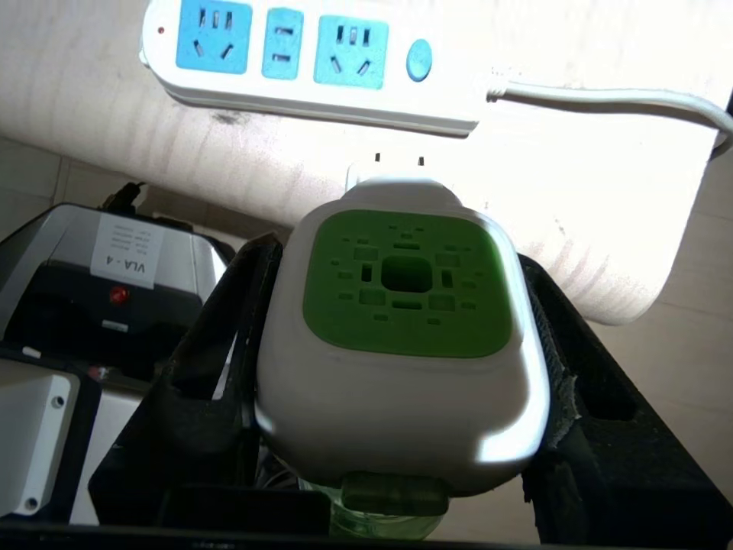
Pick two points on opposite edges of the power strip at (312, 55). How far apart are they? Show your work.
Physical span ≈ 17.1 cm
Opposite edges: (142, 35), (485, 76)
Span in pixels = √((485 − 142)² + (76 − 35)²) = 345 px
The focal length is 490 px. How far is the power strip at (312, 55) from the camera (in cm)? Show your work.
Depth = focal length × physical span ÷ span in pixels = 490 × 17.1 ÷ 345 = 24.3 cm
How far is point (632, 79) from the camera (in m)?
0.270
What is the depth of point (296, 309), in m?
0.083
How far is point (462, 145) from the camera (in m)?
0.275
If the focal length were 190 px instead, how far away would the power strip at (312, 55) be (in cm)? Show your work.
Depth = focal length × physical span ÷ span in pixels = 190 × 17.1 ÷ 345 = 9.4 cm
